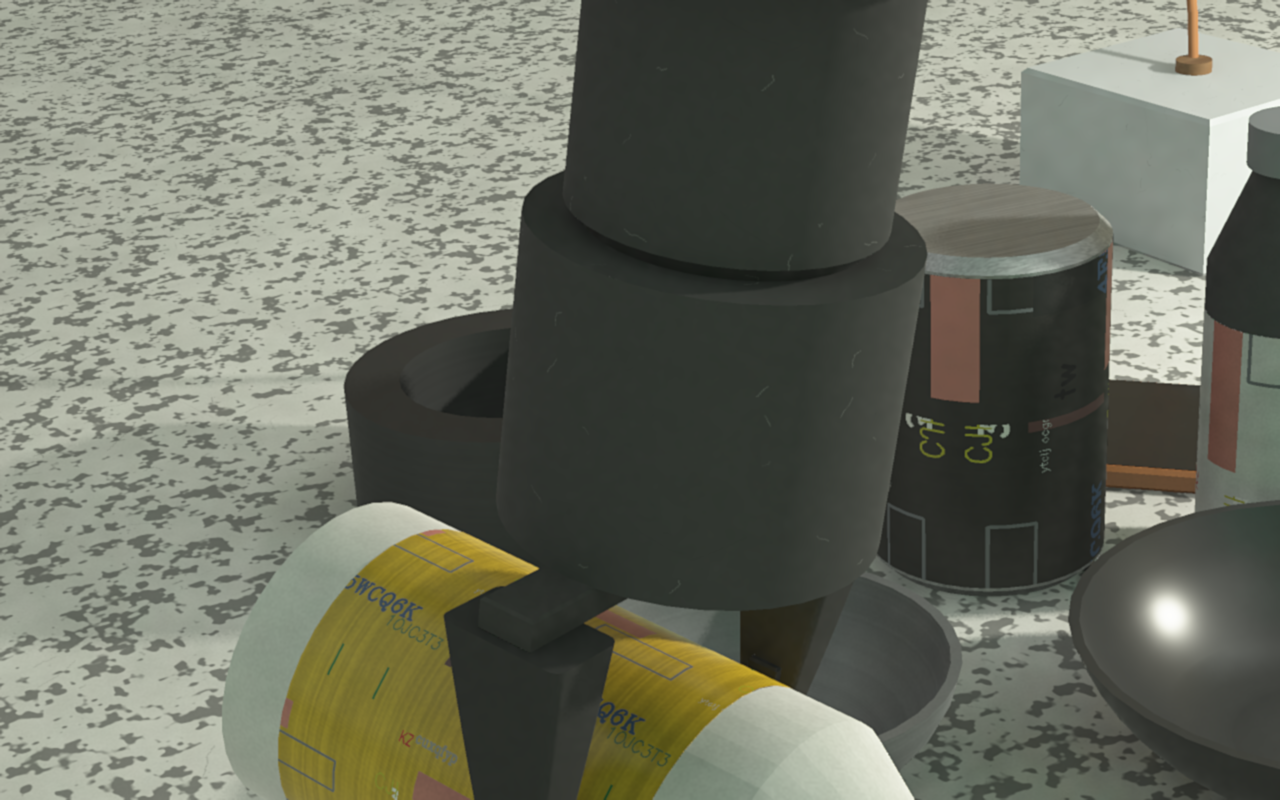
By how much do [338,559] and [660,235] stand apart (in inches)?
4.69

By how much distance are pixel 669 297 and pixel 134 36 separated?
3.642 feet

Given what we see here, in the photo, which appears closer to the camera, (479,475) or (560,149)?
(479,475)

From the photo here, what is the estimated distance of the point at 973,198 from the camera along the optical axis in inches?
28.21

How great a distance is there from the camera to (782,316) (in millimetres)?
351

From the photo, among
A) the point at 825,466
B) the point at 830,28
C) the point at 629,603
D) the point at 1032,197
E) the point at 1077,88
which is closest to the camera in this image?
the point at 830,28

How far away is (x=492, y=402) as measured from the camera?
0.82 metres

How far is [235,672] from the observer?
0.44 metres

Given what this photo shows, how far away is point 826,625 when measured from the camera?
1.442 feet

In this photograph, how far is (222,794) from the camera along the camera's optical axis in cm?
63.5

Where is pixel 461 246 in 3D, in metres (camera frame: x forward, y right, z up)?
(1.027, -0.078, 0.067)

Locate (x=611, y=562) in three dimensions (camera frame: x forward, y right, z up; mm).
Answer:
(371, -5, -26)

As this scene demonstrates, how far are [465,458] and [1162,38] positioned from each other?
1.493ft

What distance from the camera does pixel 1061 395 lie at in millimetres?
686

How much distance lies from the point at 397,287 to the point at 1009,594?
1.192 ft

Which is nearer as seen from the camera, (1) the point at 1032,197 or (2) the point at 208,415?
(1) the point at 1032,197

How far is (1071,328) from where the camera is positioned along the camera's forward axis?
0.68 meters
